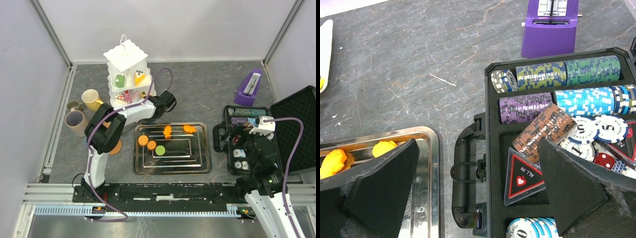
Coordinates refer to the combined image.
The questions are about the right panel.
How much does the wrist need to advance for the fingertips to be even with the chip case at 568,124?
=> Still 6.2 centimeters.
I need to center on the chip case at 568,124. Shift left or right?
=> Pretty sure it's right.
